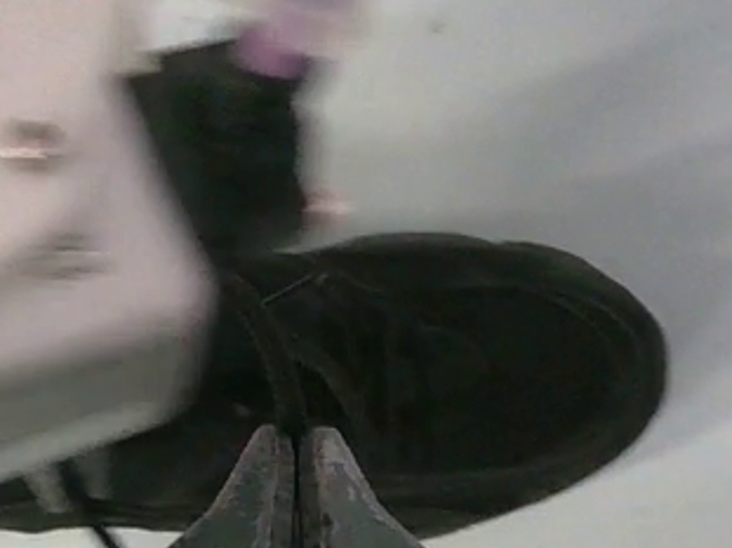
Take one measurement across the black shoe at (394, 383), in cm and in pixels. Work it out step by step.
Physical size ≈ 13.7 cm
Endpoints: (206, 379), (663, 391)
Size in pixels = √((663 - 206)² + (391 - 379)²) = 457 px
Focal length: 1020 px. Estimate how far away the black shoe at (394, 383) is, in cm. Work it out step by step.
Distance = focal length · physical size / size in pixels = 1020 · 13.7 / 457 = 30.6 cm
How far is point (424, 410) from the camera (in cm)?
29.5
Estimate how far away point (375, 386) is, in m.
0.289
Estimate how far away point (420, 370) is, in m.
0.293
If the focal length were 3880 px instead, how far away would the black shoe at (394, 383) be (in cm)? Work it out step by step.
Distance = focal length · physical size / size in pixels = 3880 · 13.7 / 457 = 116.3 cm
